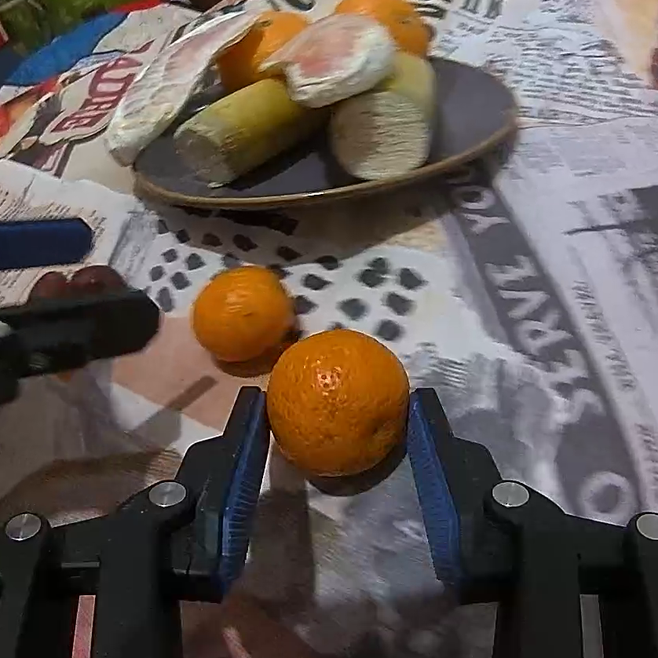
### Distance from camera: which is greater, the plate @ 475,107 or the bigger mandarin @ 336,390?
The plate

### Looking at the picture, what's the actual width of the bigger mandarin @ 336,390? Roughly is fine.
3 centimetres

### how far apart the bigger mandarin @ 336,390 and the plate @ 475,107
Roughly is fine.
17 centimetres

